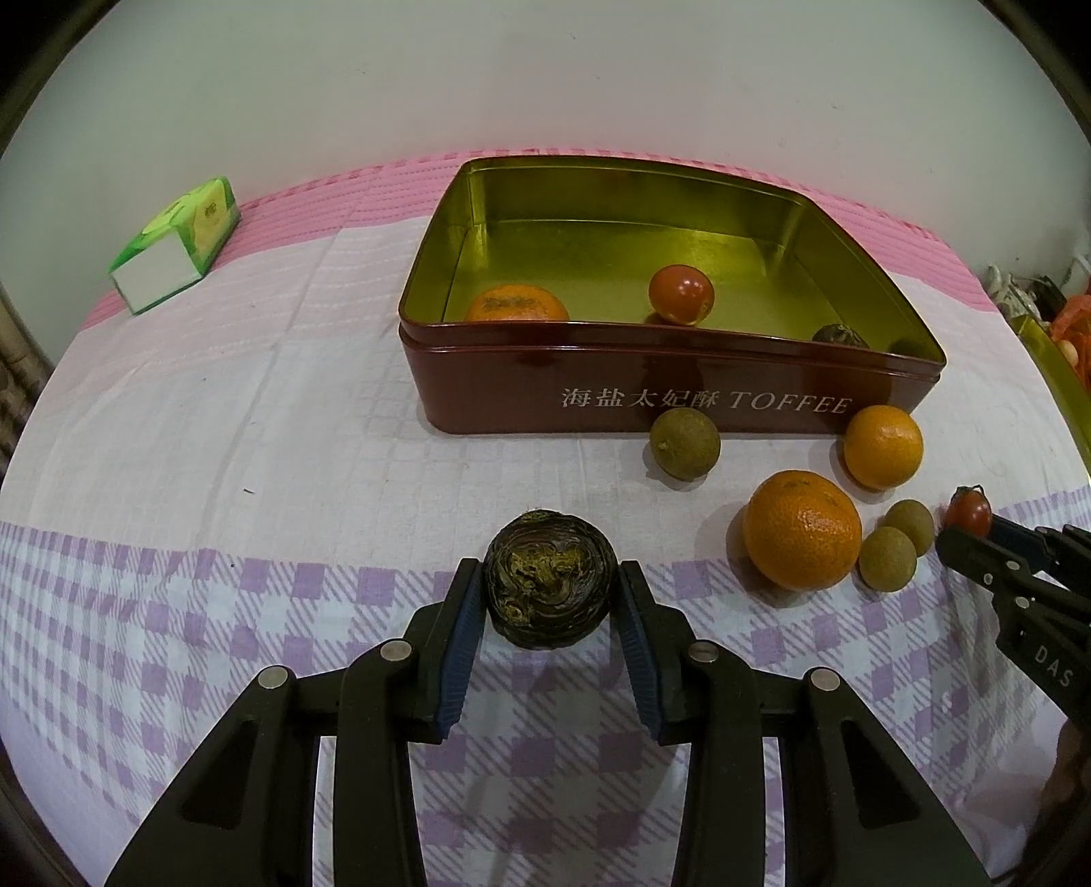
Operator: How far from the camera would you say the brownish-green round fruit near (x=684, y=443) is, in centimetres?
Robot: 13.1 centimetres
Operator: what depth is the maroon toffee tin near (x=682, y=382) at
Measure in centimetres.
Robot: 13.2 centimetres
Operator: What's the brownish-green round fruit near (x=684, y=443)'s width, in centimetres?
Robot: 2.5 centimetres
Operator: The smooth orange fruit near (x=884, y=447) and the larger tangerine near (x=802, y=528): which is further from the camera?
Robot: the smooth orange fruit
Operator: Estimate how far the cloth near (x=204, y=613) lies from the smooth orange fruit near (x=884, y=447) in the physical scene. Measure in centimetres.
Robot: 26.7 centimetres
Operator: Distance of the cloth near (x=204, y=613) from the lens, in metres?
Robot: 0.110 metres
